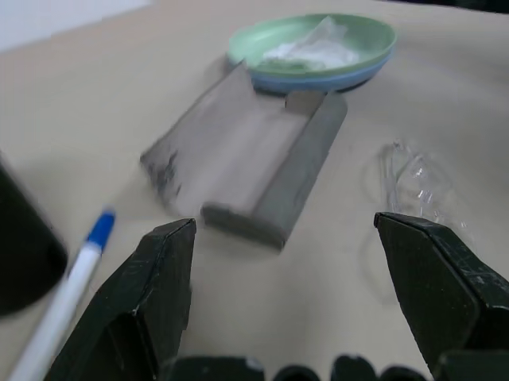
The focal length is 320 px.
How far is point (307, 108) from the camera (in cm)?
26.4
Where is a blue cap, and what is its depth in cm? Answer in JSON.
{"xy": [101, 230], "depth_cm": 19.0}
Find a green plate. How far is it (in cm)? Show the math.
Location: (370, 37)
Endpoints: (229, 50), (395, 40)
Span in pixels = √((395 − 229)² + (50 − 40)²) = 166 px
Real span ≈ 17.4 cm
Distance = focal length × real span ÷ span in pixels = 320 × 17.4 ÷ 166 = 33.5 cm
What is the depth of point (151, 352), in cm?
6.2
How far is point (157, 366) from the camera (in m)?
0.063
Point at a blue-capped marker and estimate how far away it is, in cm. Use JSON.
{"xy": [34, 363], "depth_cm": 13.4}
